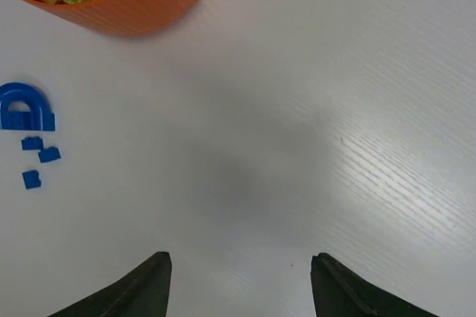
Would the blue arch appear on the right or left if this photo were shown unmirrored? left
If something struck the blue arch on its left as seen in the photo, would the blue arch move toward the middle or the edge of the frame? the middle
